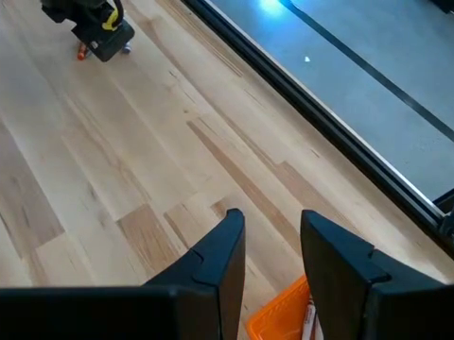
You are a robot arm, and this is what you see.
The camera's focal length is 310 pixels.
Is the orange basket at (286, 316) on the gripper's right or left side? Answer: Right, as far as I can tell.
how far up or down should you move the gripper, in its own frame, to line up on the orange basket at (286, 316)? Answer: Moving 18.0 centimeters down aligns it.
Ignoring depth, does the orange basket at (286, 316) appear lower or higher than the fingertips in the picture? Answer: In the picture, the orange basket at (286, 316) appears lower than the fingertips.
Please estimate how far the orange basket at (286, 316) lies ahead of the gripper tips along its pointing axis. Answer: 12.9 centimeters from the fingertips.
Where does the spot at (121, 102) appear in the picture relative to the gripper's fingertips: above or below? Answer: In the picture, the spot at (121, 102) is above the gripper's fingertips.
